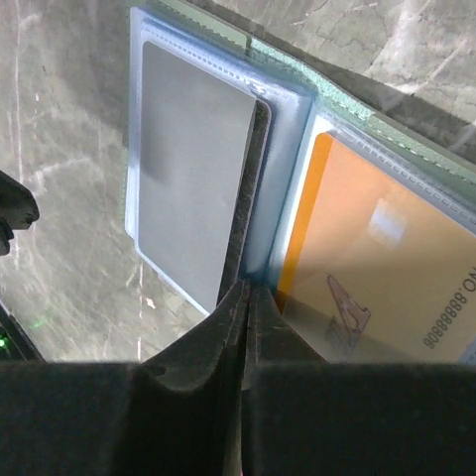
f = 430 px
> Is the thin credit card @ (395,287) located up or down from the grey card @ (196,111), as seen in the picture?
down
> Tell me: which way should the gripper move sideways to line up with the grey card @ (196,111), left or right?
left
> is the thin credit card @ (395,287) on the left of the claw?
no
